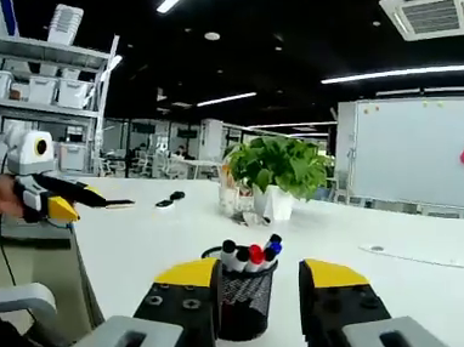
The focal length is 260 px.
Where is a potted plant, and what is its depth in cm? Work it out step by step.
Location: (284, 168)
Opposite edges: (259, 139), (301, 198)
Span in the image = sqrt((301 - 259)^2 + (198 - 139)^2) = 72 px
True span ≈ 24.6 cm
Depth = focal length * true span / span in the image = 260 * 24.6 / 72 = 88.8 cm
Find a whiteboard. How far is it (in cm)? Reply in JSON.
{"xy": [411, 141], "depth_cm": 123.3}
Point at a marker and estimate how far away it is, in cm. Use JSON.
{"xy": [227, 249], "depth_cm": 24.3}
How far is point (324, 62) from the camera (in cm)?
391.2
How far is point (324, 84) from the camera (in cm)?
488.6
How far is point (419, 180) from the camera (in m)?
1.18
